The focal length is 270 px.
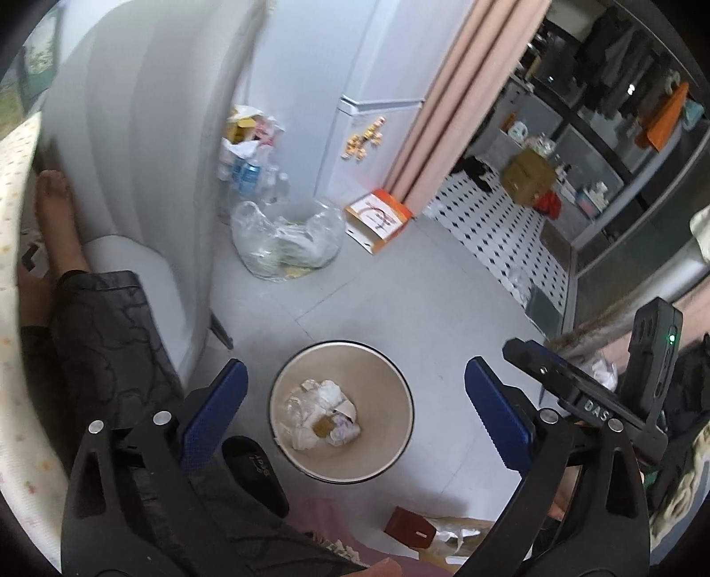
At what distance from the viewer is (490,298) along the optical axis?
1.24m

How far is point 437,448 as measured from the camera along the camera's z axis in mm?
786

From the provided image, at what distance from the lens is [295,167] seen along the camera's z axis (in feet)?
3.00

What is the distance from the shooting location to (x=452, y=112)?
84.3 cm

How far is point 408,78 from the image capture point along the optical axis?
0.68 meters

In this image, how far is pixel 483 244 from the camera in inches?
57.31

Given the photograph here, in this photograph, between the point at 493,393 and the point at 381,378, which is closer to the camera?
the point at 493,393

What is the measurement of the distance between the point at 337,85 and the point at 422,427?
43.06 inches

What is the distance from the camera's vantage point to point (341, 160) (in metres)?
0.80

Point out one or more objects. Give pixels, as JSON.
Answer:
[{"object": "waste bin", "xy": [284, 426]}]

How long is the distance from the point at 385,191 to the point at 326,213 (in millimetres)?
555

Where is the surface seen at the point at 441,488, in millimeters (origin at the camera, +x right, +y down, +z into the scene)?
(299, 700, 705)

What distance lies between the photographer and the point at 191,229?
0.24 meters

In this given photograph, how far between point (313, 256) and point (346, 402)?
0.46 m

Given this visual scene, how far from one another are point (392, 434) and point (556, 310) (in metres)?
1.56

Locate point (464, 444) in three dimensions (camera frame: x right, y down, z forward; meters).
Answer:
(0.402, 0.585, 0.815)

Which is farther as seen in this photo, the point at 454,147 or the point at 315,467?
the point at 454,147

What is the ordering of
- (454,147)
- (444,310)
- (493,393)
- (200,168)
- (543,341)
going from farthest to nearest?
1. (543,341)
2. (444,310)
3. (454,147)
4. (200,168)
5. (493,393)
